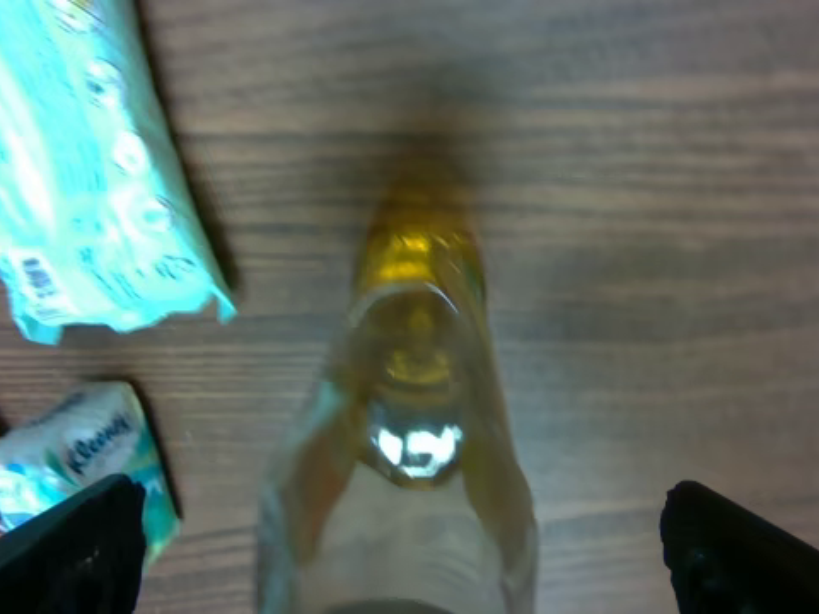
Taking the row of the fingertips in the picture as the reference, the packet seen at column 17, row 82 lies above it.
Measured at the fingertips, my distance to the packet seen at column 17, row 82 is 162 mm.
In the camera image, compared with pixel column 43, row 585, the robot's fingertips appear higher.
